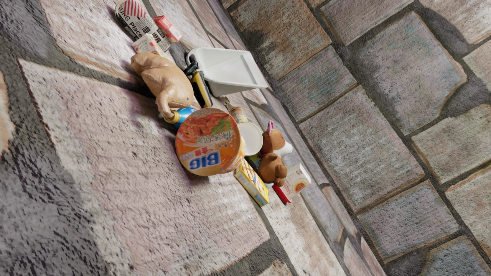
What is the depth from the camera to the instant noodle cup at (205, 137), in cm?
80.6
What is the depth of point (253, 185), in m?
1.049
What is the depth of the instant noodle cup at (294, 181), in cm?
133.4
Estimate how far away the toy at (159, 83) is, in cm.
78.4
